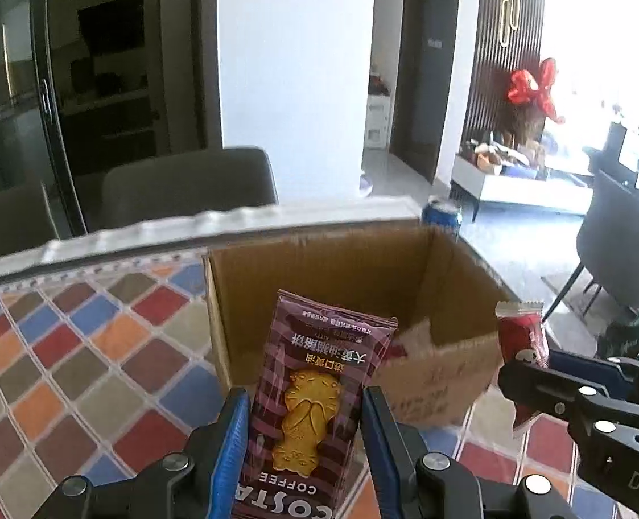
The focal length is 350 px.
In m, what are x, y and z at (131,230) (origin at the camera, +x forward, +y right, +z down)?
(0.619, -0.368, -0.067)

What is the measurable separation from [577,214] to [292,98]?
2.827 meters

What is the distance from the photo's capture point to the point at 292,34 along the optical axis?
3.730 ft

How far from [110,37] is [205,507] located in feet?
12.116

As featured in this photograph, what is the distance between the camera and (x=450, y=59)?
2431 mm

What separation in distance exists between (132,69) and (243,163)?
2.953 m

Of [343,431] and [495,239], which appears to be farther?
[495,239]

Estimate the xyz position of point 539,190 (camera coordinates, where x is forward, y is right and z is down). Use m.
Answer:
(2.303, 1.701, -0.587)

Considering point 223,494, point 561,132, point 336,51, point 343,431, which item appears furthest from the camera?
point 561,132

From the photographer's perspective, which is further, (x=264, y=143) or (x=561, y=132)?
(x=561, y=132)

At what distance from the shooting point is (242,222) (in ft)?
2.119

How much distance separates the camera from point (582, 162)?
266.1 cm

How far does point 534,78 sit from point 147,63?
8.580 ft

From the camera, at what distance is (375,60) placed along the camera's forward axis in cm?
344.4

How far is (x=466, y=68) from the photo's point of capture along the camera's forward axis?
2137mm

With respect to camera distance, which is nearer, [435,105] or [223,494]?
[223,494]

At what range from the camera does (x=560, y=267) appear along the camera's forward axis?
1.997 m

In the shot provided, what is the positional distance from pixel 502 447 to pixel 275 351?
0.318 meters

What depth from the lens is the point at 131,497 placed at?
55 mm

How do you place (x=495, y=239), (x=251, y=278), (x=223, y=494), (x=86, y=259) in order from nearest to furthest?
(x=223, y=494), (x=251, y=278), (x=86, y=259), (x=495, y=239)

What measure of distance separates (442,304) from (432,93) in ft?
10.194

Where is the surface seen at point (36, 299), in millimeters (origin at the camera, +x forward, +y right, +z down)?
(445, -474, 48)

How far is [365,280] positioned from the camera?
0.358 m
